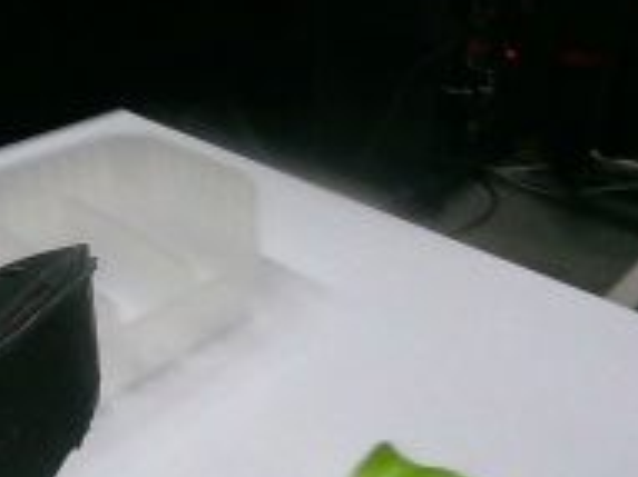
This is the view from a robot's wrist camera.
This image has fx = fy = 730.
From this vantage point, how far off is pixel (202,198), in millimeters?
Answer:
484 mm
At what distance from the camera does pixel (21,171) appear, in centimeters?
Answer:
46.4 cm
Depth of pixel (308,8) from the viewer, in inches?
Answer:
64.9 in
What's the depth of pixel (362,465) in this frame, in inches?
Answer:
13.5 in
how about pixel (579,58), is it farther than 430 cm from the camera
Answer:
nope
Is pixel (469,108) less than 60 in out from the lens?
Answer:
nope
